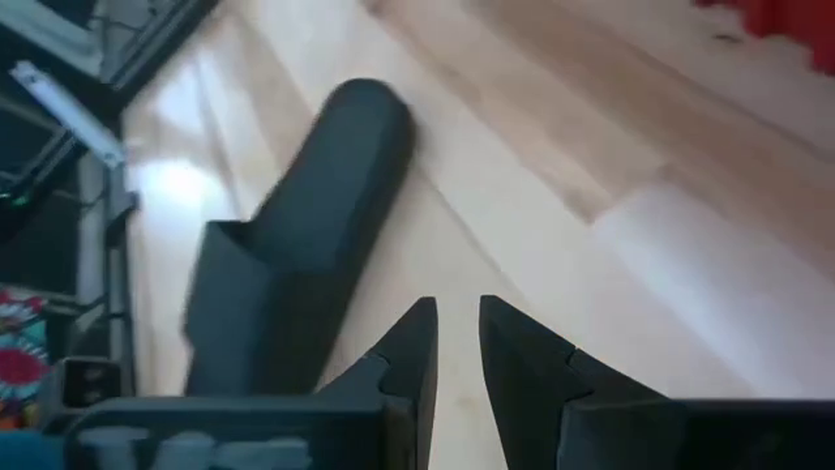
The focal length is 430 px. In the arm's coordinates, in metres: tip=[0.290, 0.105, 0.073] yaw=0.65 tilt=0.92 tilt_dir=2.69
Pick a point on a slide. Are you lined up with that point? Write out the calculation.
Slide: pixel (295, 248)
Spot straight below the gripper: (557, 361)
Offset right in the picture ≈ -0.134 m
Offset up in the picture ≈ 0.069 m
Picture right, in the arm's axes = (cos(yaw), sin(yaw)) = (cos(0.65), sin(0.65)) = (0.796, 0.605)
Picture up, in the arm's axes = (-sin(yaw), cos(yaw)) = (-0.605, 0.796)
Move = offset right * picture right + offset up * picture up = -0.134 * (0.796, 0.605) + 0.069 * (-0.605, 0.796) = (-0.148, -0.026) m
New position = tip + move = (0.290, 0.105) + (-0.148, -0.026) = (0.142, 0.079) m
Length of the move = sqrt((-0.148)^2 + (-0.026)^2) = 0.150 m
Lined up (within 0.02 m)? 0.150 >= 0.02, so no
